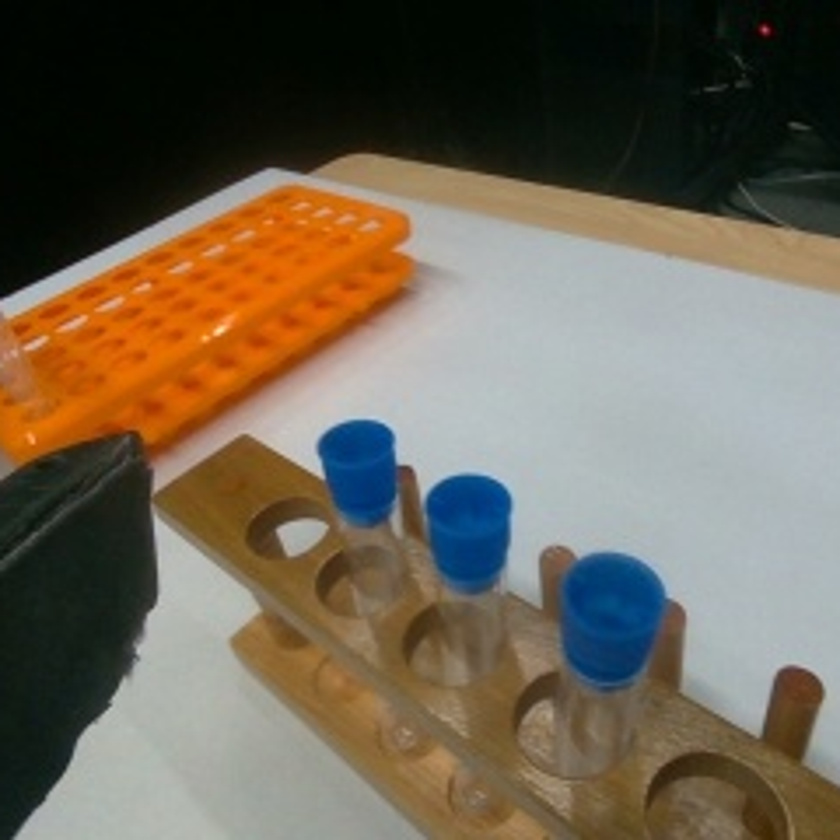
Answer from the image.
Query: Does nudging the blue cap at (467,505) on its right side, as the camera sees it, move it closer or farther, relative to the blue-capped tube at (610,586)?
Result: farther
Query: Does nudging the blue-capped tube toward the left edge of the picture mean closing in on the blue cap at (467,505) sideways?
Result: yes
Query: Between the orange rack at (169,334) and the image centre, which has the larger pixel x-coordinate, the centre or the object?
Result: the centre
